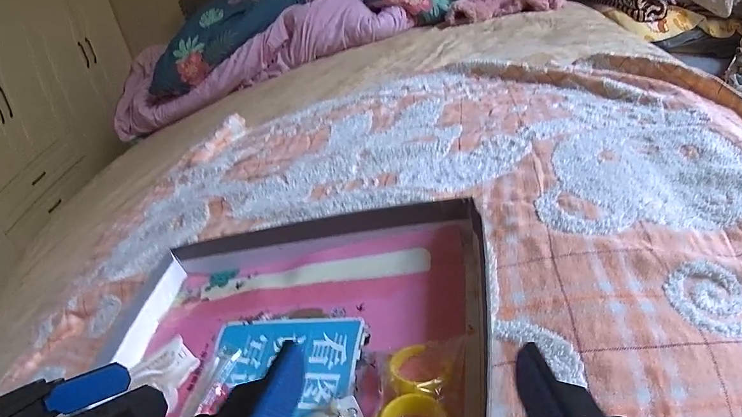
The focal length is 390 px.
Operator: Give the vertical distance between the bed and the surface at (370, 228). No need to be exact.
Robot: approx. 0.02 meters
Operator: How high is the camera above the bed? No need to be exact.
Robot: approx. 0.19 meters
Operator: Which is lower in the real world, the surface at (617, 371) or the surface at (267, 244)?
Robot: the surface at (617, 371)
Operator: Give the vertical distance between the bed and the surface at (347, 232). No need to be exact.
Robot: approx. 0.02 meters
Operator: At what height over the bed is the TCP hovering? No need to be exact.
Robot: approx. 0.08 meters
